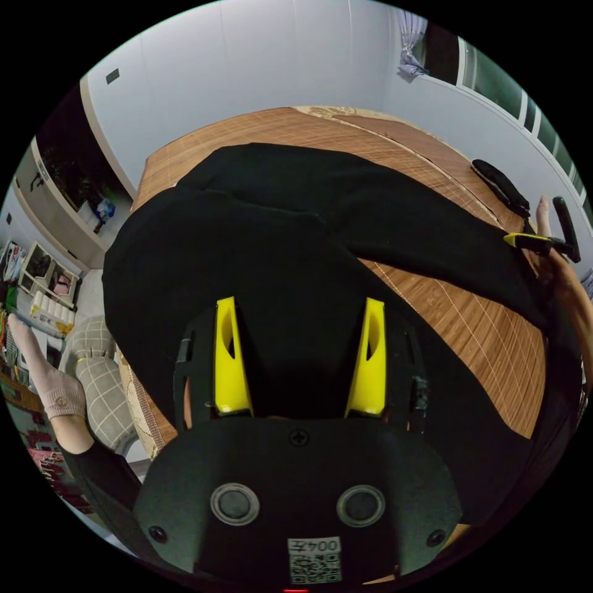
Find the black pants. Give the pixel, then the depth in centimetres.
(296,248), 20cm
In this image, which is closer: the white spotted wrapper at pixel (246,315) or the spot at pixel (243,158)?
white spotted wrapper not visible
